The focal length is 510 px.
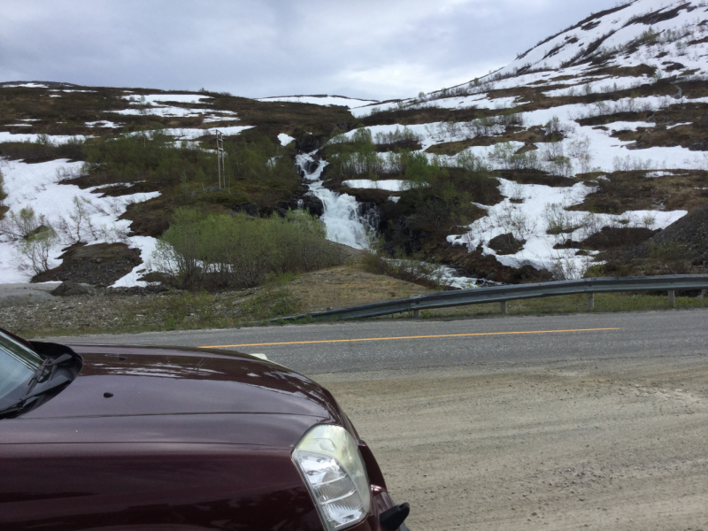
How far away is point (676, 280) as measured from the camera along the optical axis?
12.6 m

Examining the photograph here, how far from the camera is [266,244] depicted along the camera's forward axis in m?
22.7

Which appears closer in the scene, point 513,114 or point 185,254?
point 185,254

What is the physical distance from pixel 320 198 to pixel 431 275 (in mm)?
23819

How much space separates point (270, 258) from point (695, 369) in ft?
60.6

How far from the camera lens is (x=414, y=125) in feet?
227

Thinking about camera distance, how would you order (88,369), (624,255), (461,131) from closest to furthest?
(88,369)
(624,255)
(461,131)

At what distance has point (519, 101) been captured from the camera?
73375 millimetres

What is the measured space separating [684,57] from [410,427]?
92559mm

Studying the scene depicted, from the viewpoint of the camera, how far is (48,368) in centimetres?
230

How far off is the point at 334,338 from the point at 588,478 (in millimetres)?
6102

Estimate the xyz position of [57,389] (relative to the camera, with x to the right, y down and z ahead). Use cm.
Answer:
(-116, 49, 198)

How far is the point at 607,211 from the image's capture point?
3575cm

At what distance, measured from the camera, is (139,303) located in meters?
18.2

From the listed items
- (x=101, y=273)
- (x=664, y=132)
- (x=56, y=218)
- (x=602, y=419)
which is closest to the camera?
(x=602, y=419)

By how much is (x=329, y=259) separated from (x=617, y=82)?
65.4 meters

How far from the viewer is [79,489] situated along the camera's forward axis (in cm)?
143

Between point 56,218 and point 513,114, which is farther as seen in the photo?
point 513,114

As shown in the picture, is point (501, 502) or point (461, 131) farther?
point (461, 131)

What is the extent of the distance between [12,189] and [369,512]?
2191 inches

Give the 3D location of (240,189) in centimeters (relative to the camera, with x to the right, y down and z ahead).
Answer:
(-1026, -682, 4566)

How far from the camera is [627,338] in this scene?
27.2 feet

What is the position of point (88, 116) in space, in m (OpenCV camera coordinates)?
(-37.72, -21.15, 71.81)
